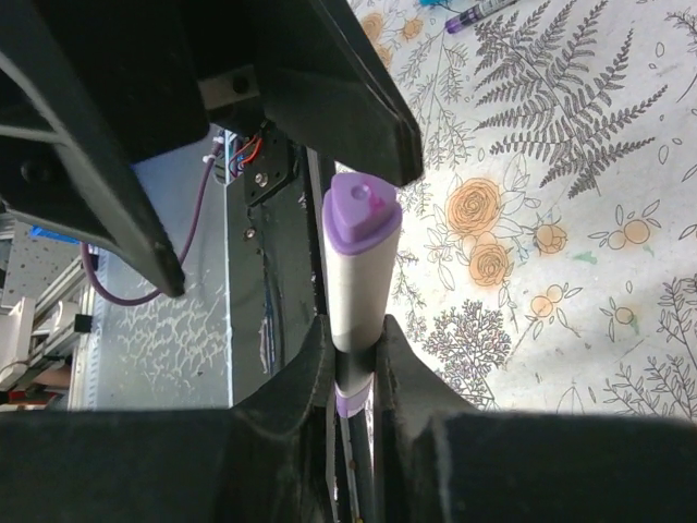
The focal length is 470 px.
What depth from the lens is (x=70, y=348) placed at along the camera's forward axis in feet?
2.602

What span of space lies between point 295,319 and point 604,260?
0.801 ft

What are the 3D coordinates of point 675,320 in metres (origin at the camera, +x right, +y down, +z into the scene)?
(0.152, 0.028, 0.213)

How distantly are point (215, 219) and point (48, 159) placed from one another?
16.56 inches

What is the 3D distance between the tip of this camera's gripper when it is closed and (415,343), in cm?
17.2

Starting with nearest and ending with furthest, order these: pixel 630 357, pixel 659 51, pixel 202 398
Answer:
pixel 630 357 → pixel 659 51 → pixel 202 398

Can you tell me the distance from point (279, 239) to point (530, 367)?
26.0cm

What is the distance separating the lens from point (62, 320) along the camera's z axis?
2.638ft

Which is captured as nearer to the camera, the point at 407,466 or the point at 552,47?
the point at 407,466

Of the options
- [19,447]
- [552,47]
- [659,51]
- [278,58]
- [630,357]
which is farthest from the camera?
[552,47]

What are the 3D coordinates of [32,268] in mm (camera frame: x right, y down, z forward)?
(-1355, 31, 2034)

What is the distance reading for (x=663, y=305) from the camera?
0.714ft

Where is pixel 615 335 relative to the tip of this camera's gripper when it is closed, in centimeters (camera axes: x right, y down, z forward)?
(13.0, 1.7, 8.0)

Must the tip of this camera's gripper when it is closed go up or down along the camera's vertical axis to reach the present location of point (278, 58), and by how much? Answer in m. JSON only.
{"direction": "up", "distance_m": 0.077}

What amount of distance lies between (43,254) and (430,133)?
222.9 centimetres

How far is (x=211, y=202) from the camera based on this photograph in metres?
0.553

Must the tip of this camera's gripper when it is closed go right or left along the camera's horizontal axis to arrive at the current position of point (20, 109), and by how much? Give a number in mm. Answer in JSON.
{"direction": "left", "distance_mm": 80}

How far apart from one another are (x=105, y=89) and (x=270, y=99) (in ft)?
0.153

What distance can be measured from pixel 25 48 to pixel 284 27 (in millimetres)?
60

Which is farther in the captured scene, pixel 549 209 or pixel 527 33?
pixel 527 33

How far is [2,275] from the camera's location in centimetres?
209.5

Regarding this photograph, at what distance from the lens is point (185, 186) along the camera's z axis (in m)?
0.609

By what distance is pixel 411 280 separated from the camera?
326 millimetres

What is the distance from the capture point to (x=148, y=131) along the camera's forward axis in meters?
0.143

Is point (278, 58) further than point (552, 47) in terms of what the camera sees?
No

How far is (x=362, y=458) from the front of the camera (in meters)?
0.324

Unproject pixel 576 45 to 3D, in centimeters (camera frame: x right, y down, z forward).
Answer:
(13.7, -12.9, 27.8)
